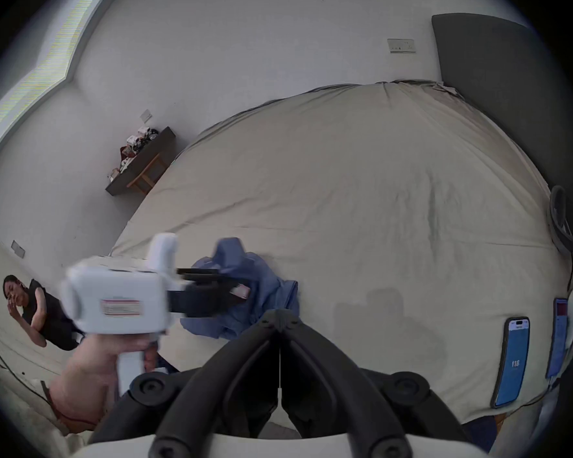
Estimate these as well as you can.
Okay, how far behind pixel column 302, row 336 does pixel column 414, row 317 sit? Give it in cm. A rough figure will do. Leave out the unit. 13
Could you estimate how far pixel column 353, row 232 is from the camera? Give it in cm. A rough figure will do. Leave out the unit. 33
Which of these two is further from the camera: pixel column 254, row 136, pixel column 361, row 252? pixel column 254, row 136
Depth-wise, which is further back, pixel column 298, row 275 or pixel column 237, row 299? pixel column 298, row 275
